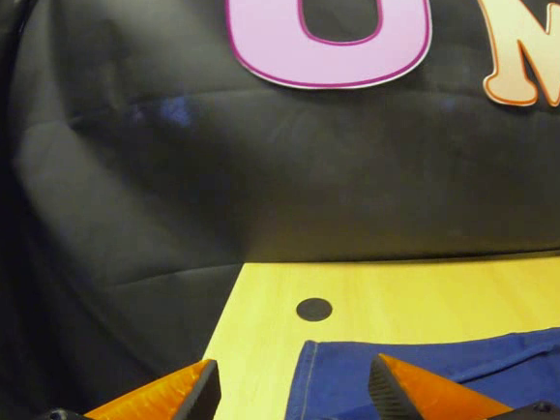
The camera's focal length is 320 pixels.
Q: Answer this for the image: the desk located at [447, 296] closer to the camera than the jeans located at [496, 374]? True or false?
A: False
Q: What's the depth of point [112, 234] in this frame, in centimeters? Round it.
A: 48 cm
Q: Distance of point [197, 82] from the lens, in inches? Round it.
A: 15 in
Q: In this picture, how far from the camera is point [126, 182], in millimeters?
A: 453 mm
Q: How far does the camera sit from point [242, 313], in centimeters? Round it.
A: 42 cm
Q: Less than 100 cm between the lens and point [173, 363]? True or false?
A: True
